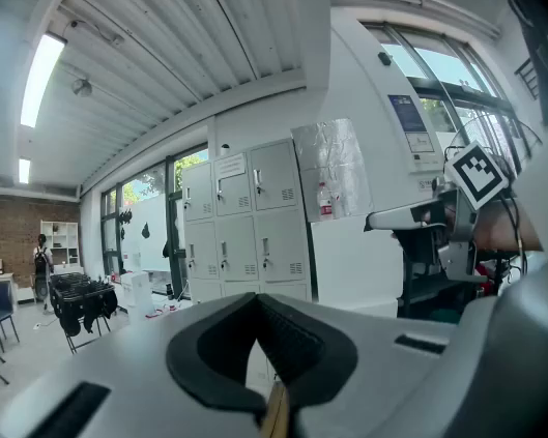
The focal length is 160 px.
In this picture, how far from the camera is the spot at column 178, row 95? 1.340m, roughly.
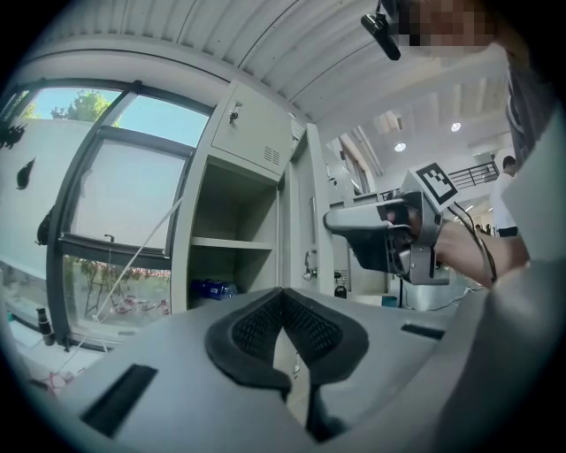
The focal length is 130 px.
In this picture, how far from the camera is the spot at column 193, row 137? 0.953m, roughly.
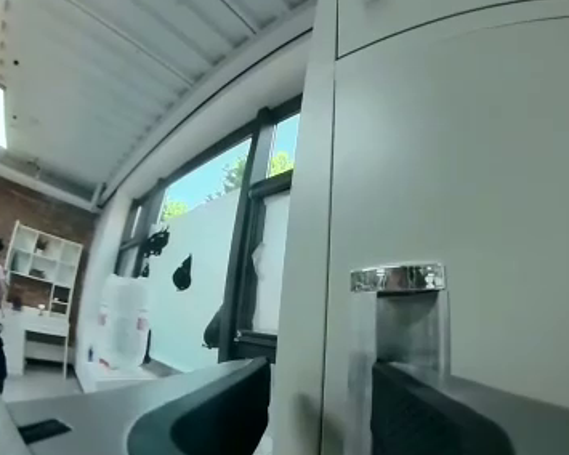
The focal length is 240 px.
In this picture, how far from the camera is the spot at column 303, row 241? 0.138m, roughly.
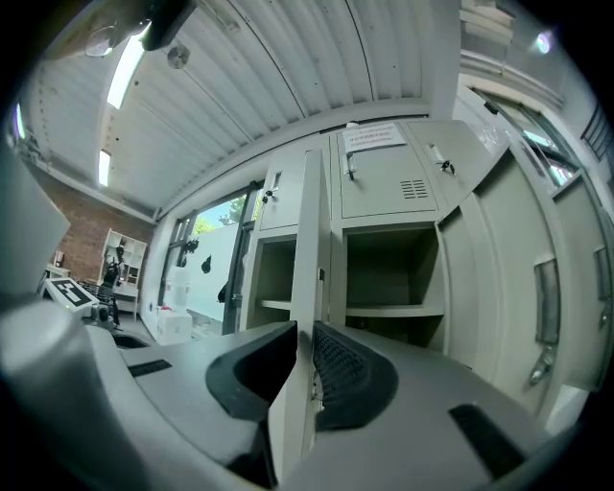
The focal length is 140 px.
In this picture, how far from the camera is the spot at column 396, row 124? 0.415m, roughly.
